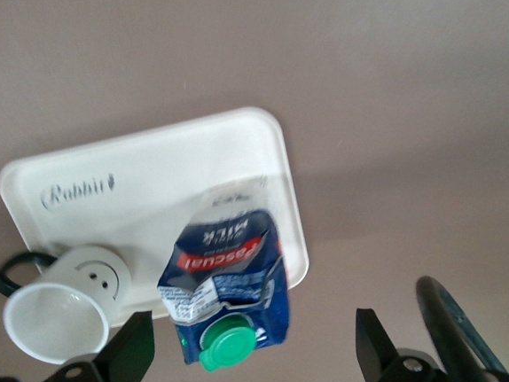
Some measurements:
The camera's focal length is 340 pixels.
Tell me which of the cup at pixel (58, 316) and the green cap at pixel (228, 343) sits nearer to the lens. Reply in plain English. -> When the cup at pixel (58, 316) and the green cap at pixel (228, 343) are compared by distance to the camera, the closer is the green cap.
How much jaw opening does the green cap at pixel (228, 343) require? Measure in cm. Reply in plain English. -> The green cap at pixel (228, 343) measures 3.4cm across.
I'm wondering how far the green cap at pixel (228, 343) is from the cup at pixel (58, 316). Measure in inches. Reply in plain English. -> The cup at pixel (58, 316) and the green cap at pixel (228, 343) sit about 10.3in from each other.
